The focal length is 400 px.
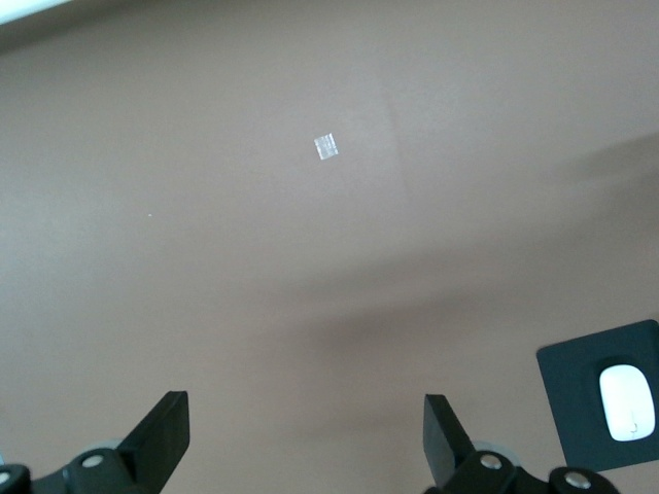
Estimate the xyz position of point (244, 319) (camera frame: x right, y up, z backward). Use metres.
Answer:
(-0.132, -0.102, -0.597)

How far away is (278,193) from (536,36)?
0.386 meters

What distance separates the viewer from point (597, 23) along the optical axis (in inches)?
19.05

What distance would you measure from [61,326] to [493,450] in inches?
27.44

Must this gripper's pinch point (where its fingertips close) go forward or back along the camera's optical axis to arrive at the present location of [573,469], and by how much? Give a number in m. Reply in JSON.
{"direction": "back", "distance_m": 0.065}

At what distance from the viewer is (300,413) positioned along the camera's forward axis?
61.3 centimetres

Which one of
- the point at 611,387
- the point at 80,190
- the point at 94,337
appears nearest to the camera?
the point at 611,387

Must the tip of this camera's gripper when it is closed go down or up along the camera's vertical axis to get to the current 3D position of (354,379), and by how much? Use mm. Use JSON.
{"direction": "down", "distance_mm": 128}

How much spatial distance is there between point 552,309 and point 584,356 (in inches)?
3.21

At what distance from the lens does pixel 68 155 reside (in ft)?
1.915

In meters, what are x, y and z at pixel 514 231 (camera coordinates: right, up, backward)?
(0.245, 0.028, -0.536)

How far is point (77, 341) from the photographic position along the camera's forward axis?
2.077 feet

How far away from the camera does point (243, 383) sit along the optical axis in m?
0.614

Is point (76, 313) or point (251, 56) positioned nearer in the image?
point (251, 56)

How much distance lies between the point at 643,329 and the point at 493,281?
209mm

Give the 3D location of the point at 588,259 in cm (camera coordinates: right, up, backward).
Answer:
(34.3, -1.1, -53.2)

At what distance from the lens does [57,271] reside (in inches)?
24.27

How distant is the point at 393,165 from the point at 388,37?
0.162 metres

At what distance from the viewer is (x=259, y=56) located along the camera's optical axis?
1.745 ft

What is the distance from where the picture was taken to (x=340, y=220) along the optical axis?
55.8 cm

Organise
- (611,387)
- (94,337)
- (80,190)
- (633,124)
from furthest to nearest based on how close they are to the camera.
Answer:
(94,337)
(80,190)
(611,387)
(633,124)

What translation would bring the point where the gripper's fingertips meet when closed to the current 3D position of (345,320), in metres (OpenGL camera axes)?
(0.029, -0.038, -0.416)

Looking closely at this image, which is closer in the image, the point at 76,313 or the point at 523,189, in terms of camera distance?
the point at 523,189

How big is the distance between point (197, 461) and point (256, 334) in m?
0.248

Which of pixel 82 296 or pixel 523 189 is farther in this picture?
pixel 82 296

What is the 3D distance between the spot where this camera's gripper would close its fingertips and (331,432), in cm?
49.8

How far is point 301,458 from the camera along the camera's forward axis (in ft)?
2.052
